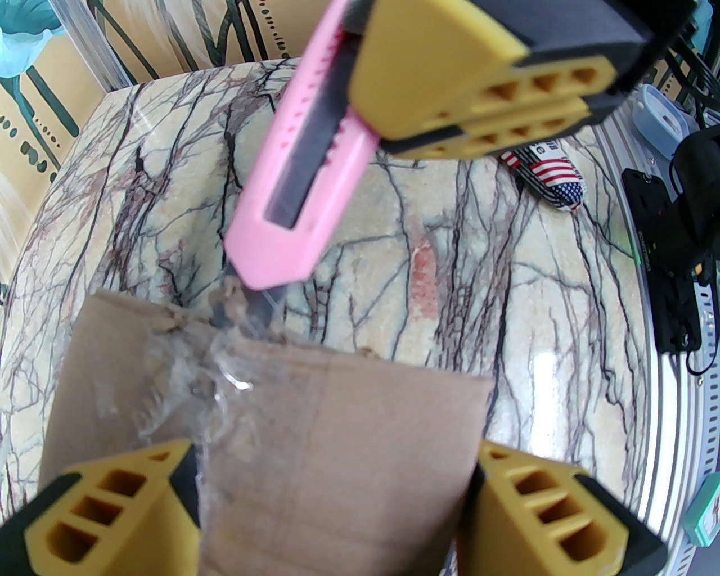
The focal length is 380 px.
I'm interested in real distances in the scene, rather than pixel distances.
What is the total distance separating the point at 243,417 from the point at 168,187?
332 millimetres

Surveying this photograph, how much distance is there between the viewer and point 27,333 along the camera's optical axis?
12.36 inches

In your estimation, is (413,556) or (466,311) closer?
(413,556)

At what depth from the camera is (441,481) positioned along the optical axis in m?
0.07

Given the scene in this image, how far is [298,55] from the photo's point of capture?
0.48 metres

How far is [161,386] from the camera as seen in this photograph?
0.10m

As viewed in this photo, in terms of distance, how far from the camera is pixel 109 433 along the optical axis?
9.1 cm

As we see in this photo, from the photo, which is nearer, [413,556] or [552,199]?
[413,556]

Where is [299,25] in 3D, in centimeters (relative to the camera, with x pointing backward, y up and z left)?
(-43.1, 34.8, 3.8)

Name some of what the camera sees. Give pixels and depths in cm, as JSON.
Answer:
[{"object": "knife", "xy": [303, 169], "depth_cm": 8.6}, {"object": "taped express box", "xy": [337, 450], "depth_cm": 8.0}]

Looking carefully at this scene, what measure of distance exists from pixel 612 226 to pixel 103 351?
38.6cm

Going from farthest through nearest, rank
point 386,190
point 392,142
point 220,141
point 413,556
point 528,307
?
point 220,141, point 386,190, point 528,307, point 392,142, point 413,556

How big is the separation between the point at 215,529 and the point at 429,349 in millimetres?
208

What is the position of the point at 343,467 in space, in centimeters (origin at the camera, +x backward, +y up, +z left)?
(-7.8, -4.4, -0.4)

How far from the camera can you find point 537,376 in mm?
234

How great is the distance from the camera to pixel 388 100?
0.07m

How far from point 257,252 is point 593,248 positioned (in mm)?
307

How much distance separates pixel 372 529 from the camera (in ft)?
0.23
